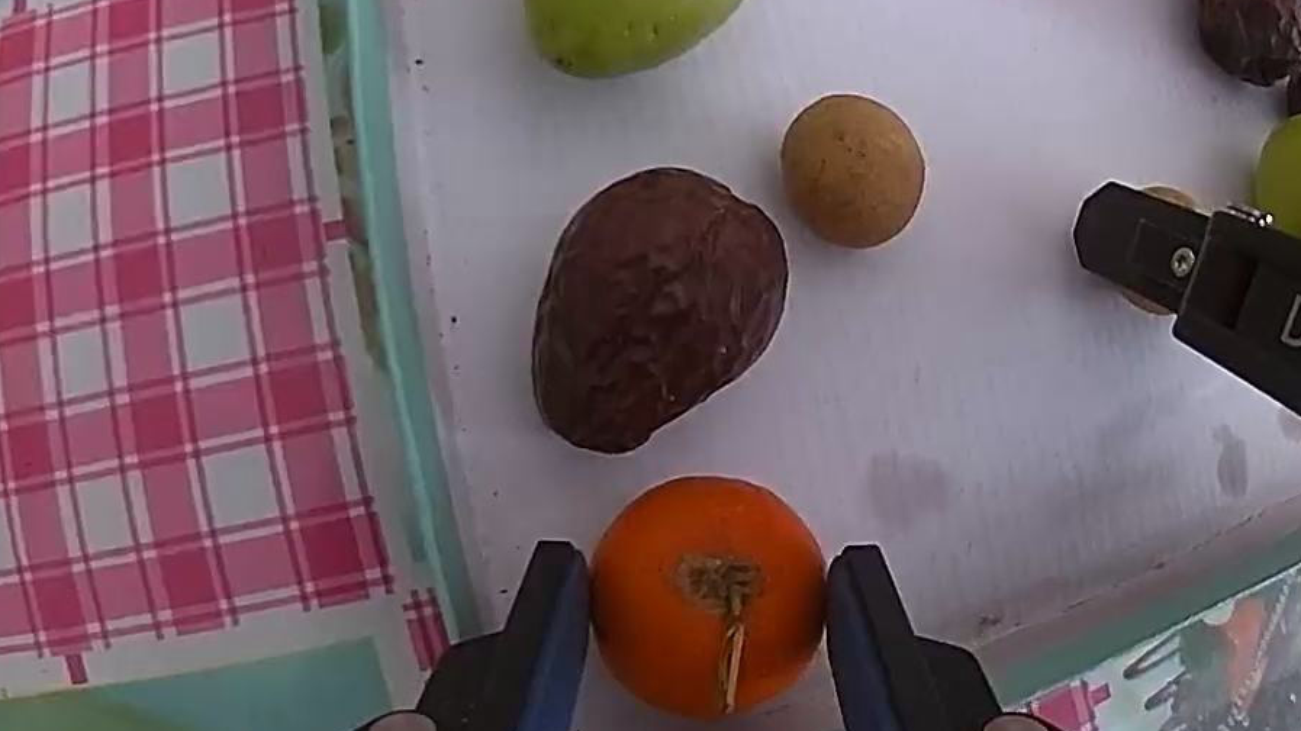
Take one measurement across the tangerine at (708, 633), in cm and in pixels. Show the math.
Physical size ≈ 3.6 cm
Edge pixels: (708, 476), (708, 721)
Size in the image = 721 − 476 = 245 px
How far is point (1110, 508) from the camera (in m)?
0.170
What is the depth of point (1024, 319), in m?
0.172
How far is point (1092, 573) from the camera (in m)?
0.166
